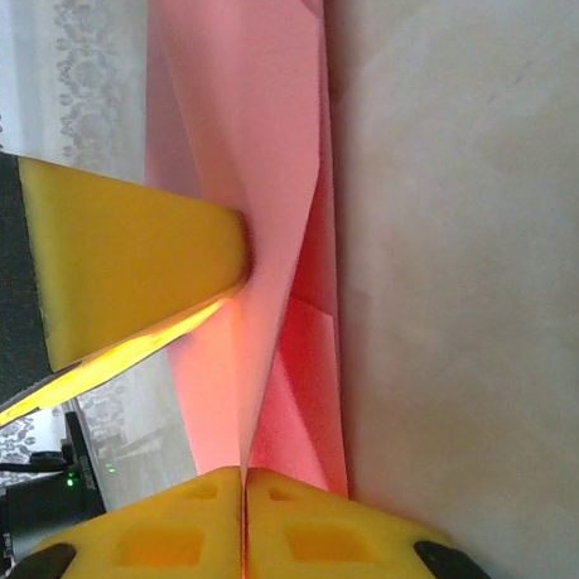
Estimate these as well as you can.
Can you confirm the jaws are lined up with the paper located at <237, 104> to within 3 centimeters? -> no
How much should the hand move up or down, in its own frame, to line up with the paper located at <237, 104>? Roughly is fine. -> 0.07 meters up
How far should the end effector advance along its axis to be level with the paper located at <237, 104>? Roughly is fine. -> 0.03 meters
